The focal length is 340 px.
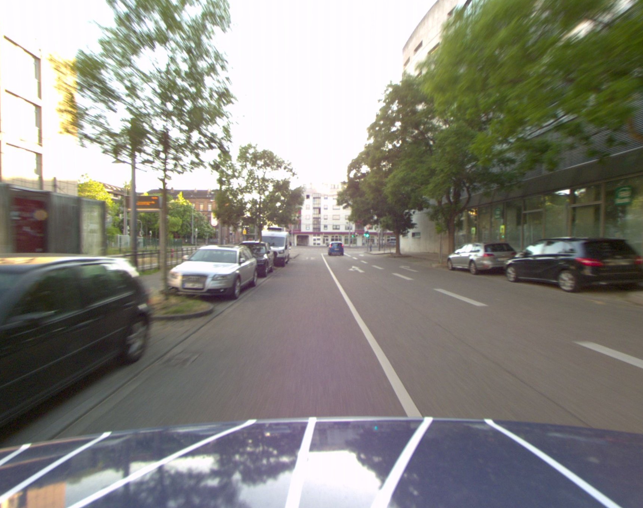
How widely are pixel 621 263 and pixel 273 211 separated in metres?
15.4

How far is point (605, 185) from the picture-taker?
1434cm

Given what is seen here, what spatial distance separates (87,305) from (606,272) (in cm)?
1135

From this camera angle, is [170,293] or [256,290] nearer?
[170,293]

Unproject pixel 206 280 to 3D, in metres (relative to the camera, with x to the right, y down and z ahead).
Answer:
(-2.96, 0.68, 8.71)

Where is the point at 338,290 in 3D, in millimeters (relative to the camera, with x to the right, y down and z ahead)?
(572, 1258, 11911)

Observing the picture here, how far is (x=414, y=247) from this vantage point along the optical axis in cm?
3837

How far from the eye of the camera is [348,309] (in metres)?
8.60

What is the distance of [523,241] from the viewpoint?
19862mm

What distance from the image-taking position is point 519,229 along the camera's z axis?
2319 cm

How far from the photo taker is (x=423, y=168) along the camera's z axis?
55.1ft

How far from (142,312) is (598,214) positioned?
19.4 meters

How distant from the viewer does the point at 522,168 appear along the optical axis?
1485cm

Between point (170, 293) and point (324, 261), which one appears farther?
point (324, 261)

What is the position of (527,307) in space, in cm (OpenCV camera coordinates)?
(497, 130, 847)

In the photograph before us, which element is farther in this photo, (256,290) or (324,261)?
(324,261)

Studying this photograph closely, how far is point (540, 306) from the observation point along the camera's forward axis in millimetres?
8609

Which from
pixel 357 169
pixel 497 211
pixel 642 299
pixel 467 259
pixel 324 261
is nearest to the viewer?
pixel 642 299

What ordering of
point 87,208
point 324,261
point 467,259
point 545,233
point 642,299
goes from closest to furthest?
point 642,299, point 87,208, point 467,259, point 545,233, point 324,261

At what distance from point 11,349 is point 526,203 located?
73.9 ft

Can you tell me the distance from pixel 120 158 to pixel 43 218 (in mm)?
4379

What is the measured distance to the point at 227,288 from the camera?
886cm

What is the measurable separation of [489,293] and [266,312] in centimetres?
713
